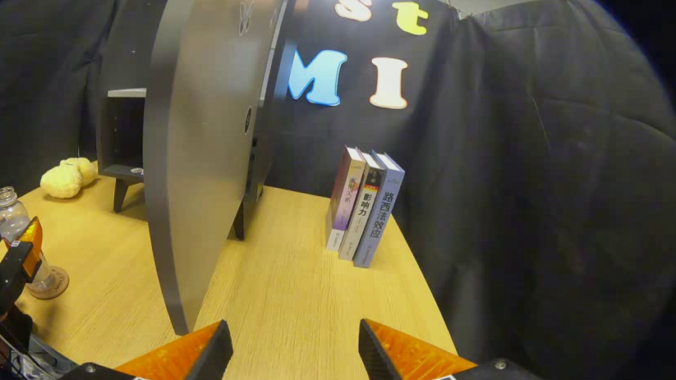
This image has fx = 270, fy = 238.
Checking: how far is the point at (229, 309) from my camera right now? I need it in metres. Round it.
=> I'd say 0.33 metres.
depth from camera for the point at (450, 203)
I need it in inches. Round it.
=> It's about 38 inches away.
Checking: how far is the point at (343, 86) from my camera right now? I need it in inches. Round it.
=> Depth: 38 inches.
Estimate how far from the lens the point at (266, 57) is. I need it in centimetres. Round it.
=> That's 35 centimetres.
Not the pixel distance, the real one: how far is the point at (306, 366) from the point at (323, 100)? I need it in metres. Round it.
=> Somewhere around 0.95 metres.
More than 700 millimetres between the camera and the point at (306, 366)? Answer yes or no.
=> no
